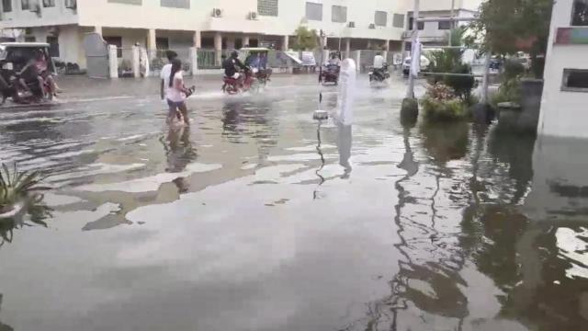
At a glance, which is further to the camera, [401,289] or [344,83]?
[344,83]

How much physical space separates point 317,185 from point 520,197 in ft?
8.14

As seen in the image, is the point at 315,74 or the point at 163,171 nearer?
the point at 163,171

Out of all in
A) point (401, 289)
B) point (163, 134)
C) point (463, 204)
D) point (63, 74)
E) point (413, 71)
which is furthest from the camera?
point (63, 74)

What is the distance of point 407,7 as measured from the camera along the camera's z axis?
60.8m

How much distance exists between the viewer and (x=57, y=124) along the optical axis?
497 inches

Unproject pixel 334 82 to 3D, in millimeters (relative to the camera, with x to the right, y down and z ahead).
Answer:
(2046, -4161, 28312)

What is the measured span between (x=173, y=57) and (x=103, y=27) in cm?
2651

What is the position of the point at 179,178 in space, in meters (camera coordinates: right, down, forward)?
(-1.53, 0.18, 7.57)

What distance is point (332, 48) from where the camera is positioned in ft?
183

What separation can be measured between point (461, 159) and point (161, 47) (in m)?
35.7

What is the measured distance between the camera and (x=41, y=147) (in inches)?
384

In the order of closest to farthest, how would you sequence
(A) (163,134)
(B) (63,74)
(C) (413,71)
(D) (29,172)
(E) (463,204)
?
(E) (463,204)
(D) (29,172)
(A) (163,134)
(C) (413,71)
(B) (63,74)

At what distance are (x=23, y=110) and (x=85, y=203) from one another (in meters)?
9.97

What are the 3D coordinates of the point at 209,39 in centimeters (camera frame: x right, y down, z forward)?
(-664, -979, 4419)

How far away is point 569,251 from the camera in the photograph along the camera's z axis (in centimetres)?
507

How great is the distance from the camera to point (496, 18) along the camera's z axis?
11.7 metres

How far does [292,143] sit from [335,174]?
262 centimetres

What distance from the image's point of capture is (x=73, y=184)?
7.25m

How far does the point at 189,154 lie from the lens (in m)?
9.23

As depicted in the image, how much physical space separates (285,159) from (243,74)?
12883 mm

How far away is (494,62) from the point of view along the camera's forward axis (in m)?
16.5

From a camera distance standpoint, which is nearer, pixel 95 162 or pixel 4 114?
pixel 95 162
